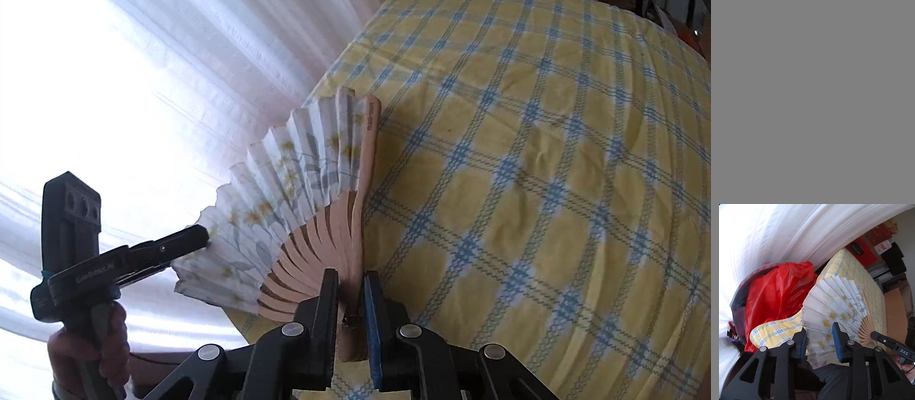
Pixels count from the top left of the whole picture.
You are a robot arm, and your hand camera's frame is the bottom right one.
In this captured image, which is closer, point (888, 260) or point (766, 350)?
point (766, 350)

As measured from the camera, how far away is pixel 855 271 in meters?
0.286

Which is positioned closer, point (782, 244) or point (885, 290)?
point (782, 244)

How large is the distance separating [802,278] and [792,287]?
44 mm

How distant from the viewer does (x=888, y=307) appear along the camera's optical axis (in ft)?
1.322

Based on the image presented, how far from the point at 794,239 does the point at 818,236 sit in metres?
0.081

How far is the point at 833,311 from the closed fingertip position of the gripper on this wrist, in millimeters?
30

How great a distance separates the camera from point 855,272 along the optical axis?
285 millimetres

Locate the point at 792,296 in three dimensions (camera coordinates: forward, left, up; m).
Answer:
(0.270, 0.073, 0.017)

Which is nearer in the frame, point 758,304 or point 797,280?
point 758,304

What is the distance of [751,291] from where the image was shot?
8.00 inches

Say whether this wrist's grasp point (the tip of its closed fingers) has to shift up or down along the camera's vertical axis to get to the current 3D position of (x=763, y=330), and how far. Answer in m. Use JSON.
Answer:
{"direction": "down", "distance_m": 0.020}

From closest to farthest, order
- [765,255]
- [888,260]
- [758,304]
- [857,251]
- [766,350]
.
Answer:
[766,350] → [758,304] → [765,255] → [857,251] → [888,260]

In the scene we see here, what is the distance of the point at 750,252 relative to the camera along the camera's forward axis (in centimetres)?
17.2

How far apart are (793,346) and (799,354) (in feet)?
0.033

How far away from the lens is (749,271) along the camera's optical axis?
217 millimetres

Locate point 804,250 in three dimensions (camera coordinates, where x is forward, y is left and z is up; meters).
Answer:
(0.312, 0.048, 0.192)

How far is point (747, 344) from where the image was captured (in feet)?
0.497

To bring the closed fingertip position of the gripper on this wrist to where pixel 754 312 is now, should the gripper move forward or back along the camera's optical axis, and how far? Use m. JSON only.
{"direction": "forward", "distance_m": 0.050}

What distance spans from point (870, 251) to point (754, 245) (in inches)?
25.56

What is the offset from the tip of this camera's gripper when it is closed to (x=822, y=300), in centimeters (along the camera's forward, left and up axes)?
(0.8, -0.3, 3.6)

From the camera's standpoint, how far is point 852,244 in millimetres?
503

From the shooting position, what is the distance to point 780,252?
0.261 m

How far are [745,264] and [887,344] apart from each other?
367 mm

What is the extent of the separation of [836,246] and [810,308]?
27.9 centimetres

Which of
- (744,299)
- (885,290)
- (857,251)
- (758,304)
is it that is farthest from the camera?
(885,290)

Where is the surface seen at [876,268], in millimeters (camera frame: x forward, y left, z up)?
(978, -770, 438)
